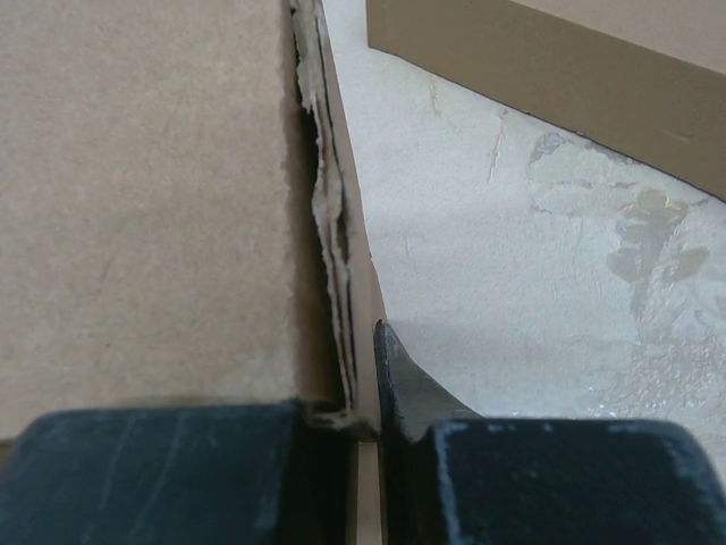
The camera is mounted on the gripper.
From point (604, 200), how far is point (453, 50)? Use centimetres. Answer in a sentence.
Between point (604, 200) and point (453, 50), the distance is 12.6 centimetres.
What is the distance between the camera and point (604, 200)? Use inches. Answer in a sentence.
The range from the camera to point (604, 200) is 9.4 inches.
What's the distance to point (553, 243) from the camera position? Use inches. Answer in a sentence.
Point (553, 243) has a depth from the camera of 9.1 inches.
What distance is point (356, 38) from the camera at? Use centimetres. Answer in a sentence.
The depth of point (356, 38) is 31.6 centimetres.
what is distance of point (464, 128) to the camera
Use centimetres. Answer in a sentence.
The estimated depth of point (464, 128) from the camera is 27.0 centimetres.
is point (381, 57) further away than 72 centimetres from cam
nope
